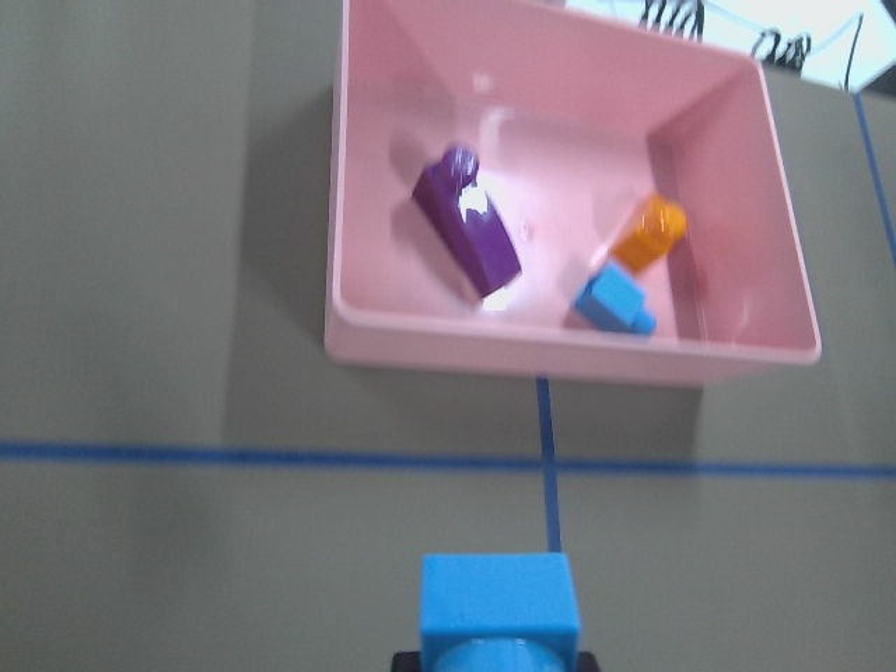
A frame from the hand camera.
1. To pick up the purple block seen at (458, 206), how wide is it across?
43 mm.
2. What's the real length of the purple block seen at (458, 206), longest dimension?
97 mm.
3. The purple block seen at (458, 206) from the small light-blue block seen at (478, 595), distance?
345 mm.
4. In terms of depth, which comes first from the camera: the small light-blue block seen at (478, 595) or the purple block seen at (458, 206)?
The small light-blue block.
